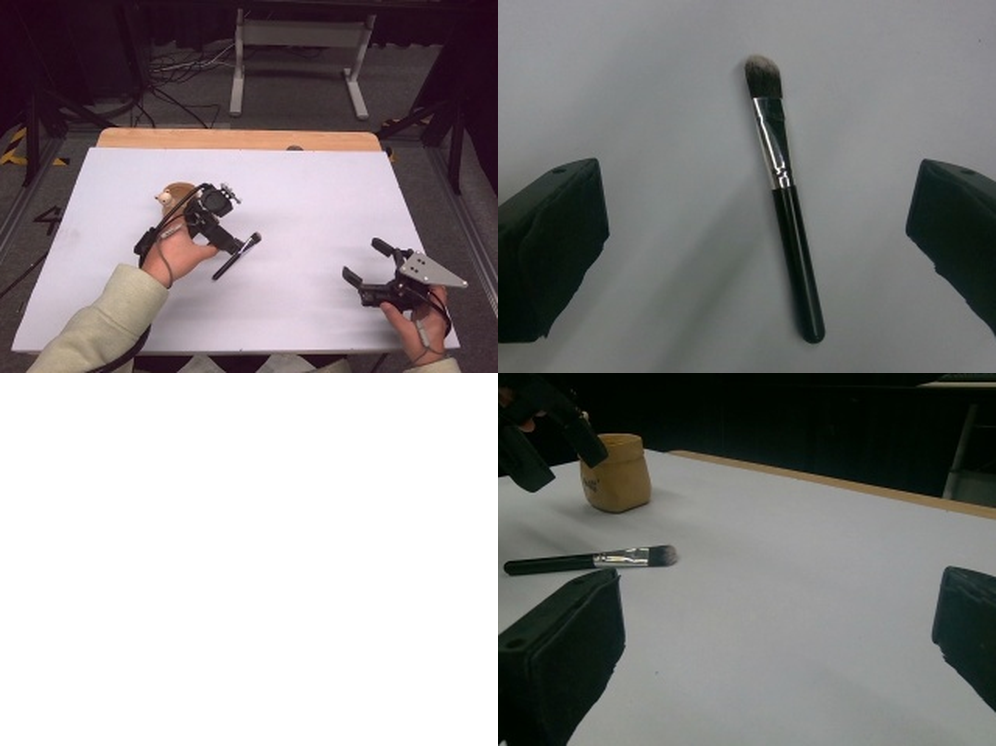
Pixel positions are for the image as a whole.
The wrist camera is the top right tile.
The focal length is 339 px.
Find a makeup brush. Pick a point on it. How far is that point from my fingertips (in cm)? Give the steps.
Where the fingertips would meet: at (764, 192), depth ≈ 11.2 cm
Makeup brush: at (785, 198), depth ≈ 16.4 cm
Ahead = object depth − fingertip depth = 16.4 − 11.2 = 5.2 cm
Right of the fingertips ≈ 1.5 cm
Down from the fingertips ≈ 0.4 cm
Total distance = √(ahead² + right² + down²) = √(5.2² + 1.5² + 0.4²) = 5.4 cm
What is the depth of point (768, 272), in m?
0.17
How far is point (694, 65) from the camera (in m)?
0.18
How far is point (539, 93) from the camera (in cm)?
17.0
